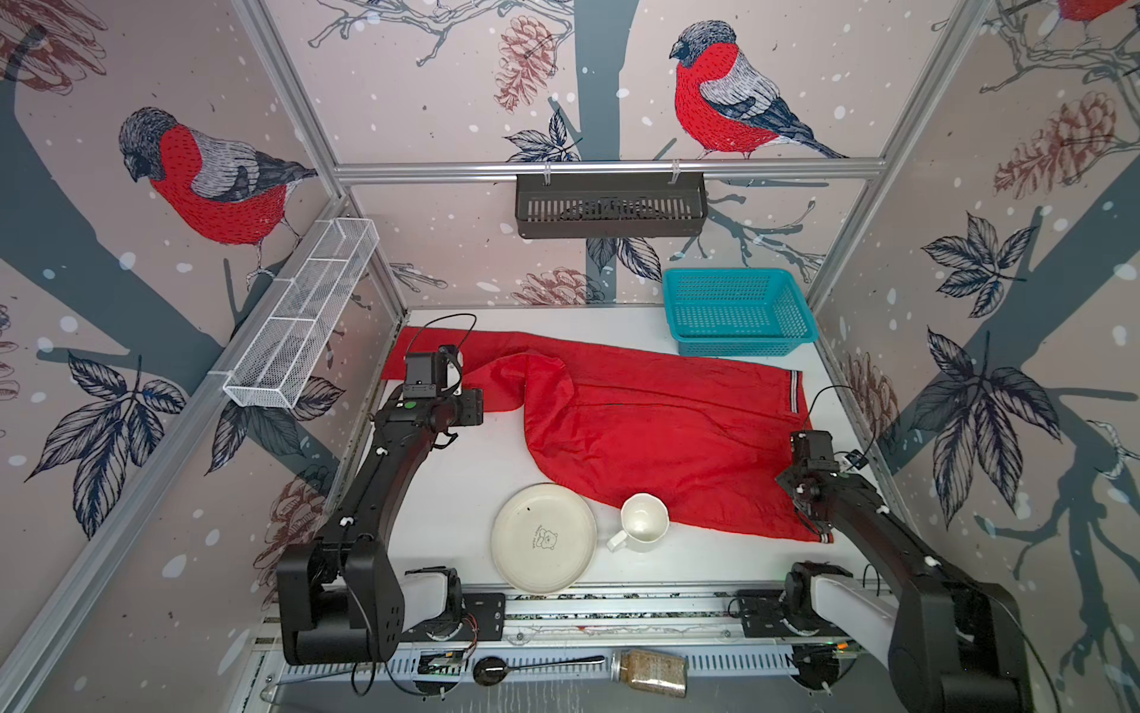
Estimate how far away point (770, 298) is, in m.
1.221
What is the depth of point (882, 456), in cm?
98.3
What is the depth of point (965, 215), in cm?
74.3
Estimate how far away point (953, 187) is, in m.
0.770
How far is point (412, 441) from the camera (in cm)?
55.4
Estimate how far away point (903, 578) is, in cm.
43.5
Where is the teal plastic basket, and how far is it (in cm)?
(738, 311), 124.0 cm
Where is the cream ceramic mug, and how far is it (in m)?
(645, 517), 0.817 m
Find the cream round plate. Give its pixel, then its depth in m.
(544, 539), 0.832 m
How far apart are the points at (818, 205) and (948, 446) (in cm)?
59.2
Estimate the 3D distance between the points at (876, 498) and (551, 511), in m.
0.562
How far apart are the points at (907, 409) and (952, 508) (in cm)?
19.5
